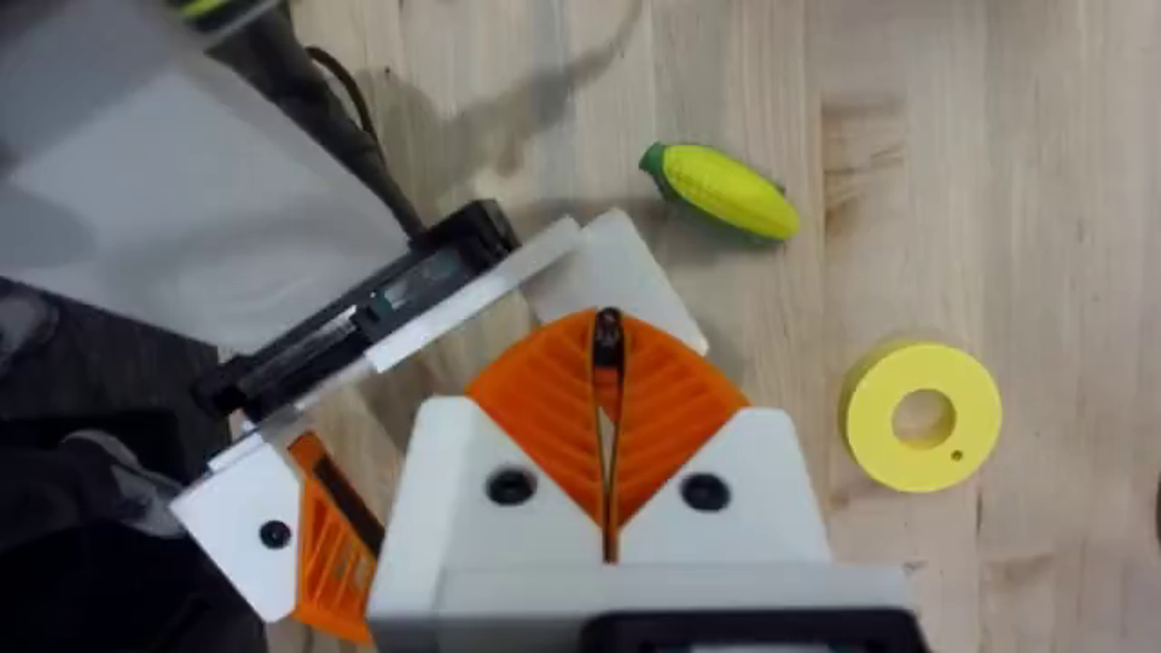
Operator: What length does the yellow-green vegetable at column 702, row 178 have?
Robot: 3.5 inches.
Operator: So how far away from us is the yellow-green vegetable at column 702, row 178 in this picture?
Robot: 13.6 inches.
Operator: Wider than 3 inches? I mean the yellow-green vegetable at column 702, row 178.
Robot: No.
